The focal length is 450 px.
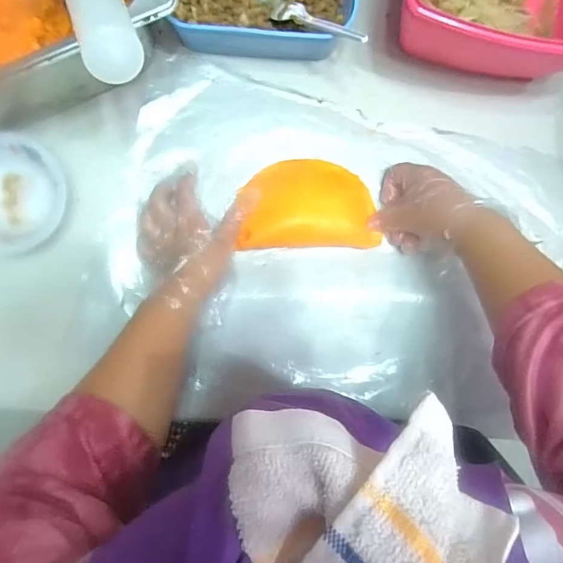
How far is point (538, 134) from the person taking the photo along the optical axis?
0.506 meters

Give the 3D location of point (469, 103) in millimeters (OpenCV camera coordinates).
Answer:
(213, -202, 511)

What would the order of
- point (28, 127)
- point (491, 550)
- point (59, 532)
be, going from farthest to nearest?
point (28, 127)
point (59, 532)
point (491, 550)

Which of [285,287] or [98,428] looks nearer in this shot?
[98,428]

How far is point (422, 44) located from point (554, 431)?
39.2cm

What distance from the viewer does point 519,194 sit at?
1.647ft

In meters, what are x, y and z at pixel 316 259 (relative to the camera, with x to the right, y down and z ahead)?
(0.038, -0.024, 0.492)

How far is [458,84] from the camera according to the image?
51.2 centimetres

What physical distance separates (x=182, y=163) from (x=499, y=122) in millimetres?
358

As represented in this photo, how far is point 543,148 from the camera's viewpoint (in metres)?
0.503

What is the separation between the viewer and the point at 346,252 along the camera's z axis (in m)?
0.490

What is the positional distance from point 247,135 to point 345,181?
0.119m

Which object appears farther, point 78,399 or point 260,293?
point 260,293

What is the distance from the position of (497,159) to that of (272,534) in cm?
47.4

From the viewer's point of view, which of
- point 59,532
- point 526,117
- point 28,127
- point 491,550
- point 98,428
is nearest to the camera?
point 491,550

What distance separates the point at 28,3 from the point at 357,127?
33.2 cm

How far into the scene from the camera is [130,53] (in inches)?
11.55

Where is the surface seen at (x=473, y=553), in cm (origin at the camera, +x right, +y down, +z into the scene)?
(7.3, 10.3, 17.2)

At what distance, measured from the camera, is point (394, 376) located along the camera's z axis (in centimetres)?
49.5

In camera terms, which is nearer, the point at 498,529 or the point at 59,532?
the point at 498,529

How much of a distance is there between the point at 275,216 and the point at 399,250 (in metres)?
0.144

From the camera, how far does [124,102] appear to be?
0.493 meters

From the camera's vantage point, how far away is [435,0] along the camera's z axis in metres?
0.454
